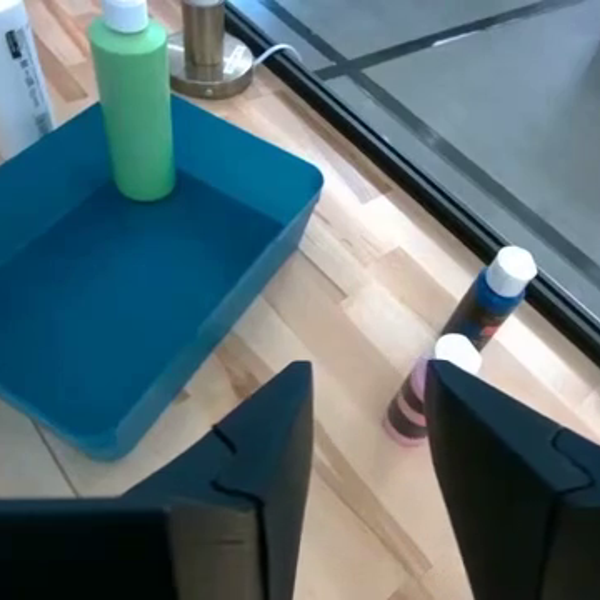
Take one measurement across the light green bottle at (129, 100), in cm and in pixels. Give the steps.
True size ≈ 4.8 cm
Edge pixels: (101, 103), (170, 96)
Size in the image = √((170 − 101)² + (103 − 96)²) = 69 px
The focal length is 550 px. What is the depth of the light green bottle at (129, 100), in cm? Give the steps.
Depth = focal length × true size ÷ size in the image = 550 × 4.8 ÷ 69 = 38.3 cm
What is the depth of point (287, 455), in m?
0.074
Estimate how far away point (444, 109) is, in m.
2.091
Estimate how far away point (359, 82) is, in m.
2.093
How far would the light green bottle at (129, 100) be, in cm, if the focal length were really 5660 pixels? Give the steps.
Depth = focal length × true size ÷ size in the image = 5660 × 4.8 ÷ 69 = 393.7 cm
